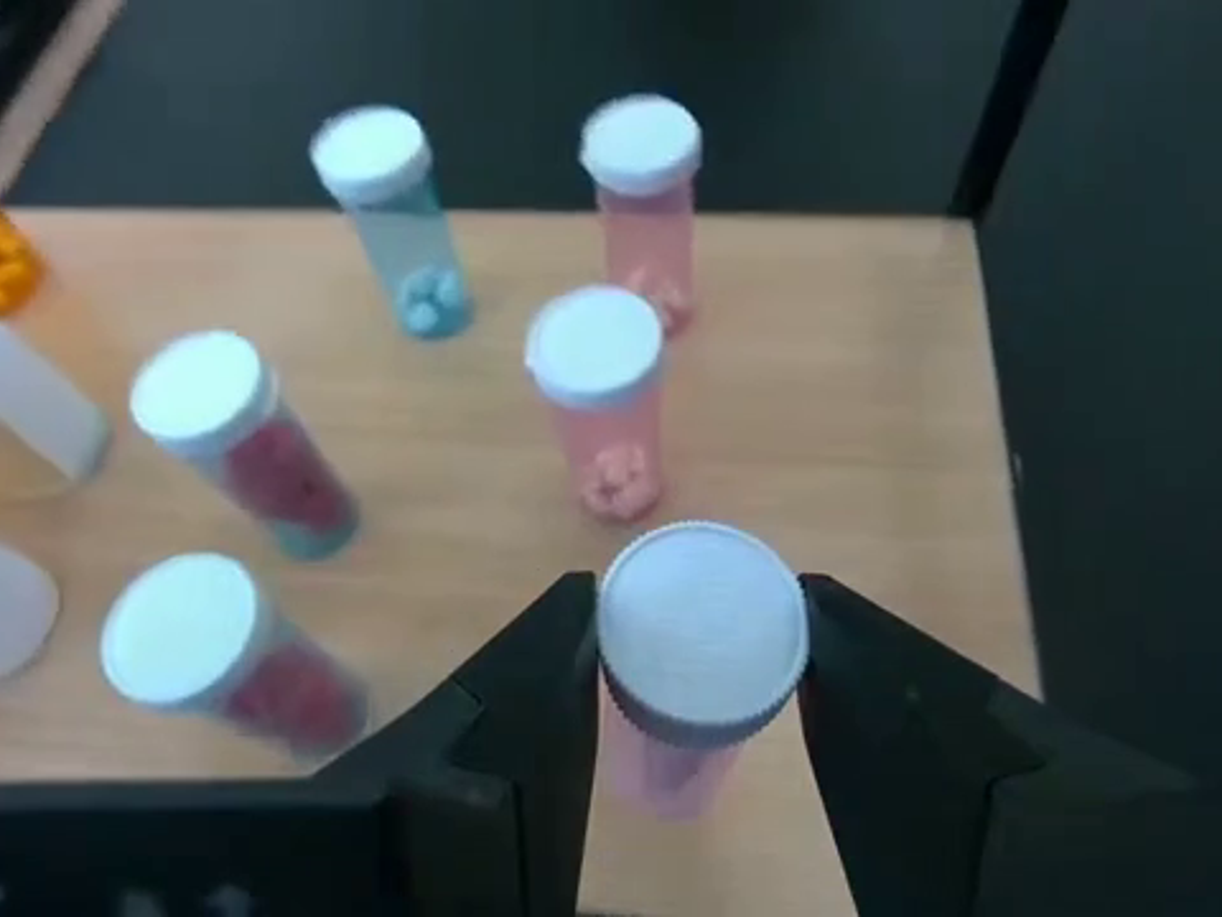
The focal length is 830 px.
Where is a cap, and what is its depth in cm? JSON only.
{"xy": [703, 610], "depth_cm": 8.5}
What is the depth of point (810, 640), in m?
0.093
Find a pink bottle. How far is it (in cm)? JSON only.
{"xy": [596, 327], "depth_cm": 15.8}
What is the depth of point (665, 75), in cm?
35.9
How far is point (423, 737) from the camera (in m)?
0.064
